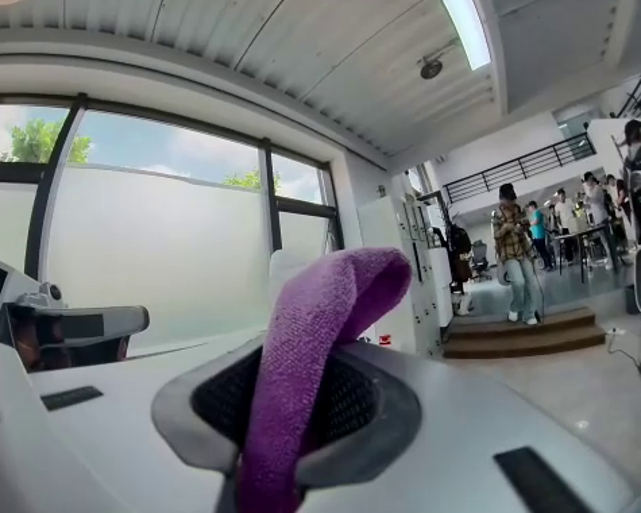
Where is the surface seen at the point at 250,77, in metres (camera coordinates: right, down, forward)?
(-0.573, -1.545, 1.311)

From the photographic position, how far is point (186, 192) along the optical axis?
127.7cm

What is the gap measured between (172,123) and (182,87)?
32.8 cm

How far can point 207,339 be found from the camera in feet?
4.186

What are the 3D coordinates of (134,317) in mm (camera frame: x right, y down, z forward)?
(-156, 57, 131)

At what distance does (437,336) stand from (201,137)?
3.221 metres

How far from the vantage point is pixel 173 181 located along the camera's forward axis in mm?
1205

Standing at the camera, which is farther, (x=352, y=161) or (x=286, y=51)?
(x=352, y=161)

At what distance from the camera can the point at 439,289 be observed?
2.395m

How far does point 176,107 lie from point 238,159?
70.4 centimetres

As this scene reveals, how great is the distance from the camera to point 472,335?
2139 millimetres

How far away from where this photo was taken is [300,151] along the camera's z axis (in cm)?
215.6

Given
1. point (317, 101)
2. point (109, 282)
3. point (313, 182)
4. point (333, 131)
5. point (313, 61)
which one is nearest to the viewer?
point (109, 282)

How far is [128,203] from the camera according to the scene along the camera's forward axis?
972 millimetres

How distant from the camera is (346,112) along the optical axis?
197.9cm

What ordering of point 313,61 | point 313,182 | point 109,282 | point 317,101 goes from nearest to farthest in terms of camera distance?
point 109,282, point 313,61, point 317,101, point 313,182

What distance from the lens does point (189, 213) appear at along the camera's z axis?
1.283m

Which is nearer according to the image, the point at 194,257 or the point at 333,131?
the point at 194,257

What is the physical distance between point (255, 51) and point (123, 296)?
200.7 centimetres

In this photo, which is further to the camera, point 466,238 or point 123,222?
point 466,238

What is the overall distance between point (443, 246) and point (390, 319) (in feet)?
5.512

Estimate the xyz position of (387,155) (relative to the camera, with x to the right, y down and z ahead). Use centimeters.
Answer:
(112.7, -159.8, 302.9)

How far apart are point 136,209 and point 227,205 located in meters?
0.684
